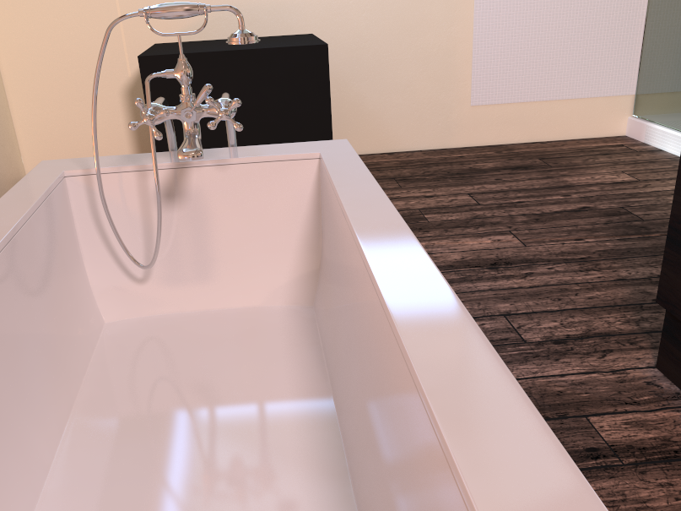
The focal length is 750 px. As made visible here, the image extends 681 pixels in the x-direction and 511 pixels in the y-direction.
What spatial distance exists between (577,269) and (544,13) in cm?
244

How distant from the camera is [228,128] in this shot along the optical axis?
6.47 ft

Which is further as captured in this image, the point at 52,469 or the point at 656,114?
the point at 656,114

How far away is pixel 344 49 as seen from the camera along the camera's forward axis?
4635mm

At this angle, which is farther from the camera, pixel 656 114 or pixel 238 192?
pixel 656 114

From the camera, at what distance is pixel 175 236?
6.11 ft

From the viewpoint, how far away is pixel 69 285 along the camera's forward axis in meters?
1.68

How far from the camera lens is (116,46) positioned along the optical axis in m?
4.46

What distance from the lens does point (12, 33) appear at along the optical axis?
4351 mm

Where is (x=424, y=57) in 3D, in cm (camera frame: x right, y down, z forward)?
(51, -122, 471)

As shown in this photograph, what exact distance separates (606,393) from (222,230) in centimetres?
110

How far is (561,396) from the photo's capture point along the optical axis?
2.00 m

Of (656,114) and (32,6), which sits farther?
(656,114)

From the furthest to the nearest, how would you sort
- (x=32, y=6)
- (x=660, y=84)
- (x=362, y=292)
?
(x=660, y=84), (x=32, y=6), (x=362, y=292)

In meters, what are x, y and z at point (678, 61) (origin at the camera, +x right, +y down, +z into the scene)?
(1.94, -1.11, 4.45)

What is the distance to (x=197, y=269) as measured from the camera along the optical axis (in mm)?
1878

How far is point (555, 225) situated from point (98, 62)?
2.31 metres

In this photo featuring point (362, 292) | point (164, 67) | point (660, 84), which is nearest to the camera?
point (362, 292)

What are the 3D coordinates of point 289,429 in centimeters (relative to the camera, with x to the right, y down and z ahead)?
(-10, 32, 136)

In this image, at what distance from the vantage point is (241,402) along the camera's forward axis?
4.78 ft

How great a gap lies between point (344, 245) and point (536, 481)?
0.84m

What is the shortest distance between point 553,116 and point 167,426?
4127 mm

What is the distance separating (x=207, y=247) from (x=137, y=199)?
0.21 metres
